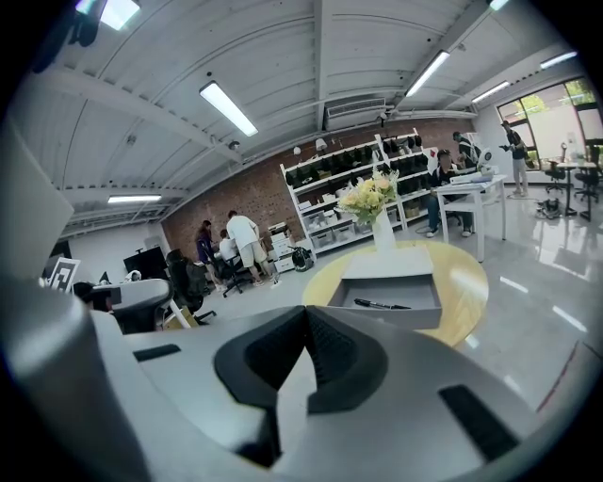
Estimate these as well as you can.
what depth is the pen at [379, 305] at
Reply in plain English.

I'd say 0.30 meters.

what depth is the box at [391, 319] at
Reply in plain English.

I'd say 0.22 meters.

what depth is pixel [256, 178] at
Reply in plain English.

I'd say 3.13 meters.

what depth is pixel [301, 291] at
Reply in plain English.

I'd say 1.87 meters.

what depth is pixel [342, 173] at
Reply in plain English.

I'd say 2.41 meters.

